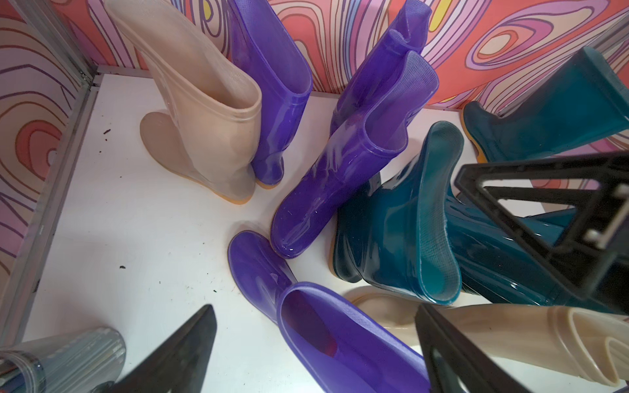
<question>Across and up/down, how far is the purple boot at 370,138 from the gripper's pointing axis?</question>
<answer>right 5.9cm / up 3.1cm</answer>
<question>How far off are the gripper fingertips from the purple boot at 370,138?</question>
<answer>approx. 18.6cm</answer>
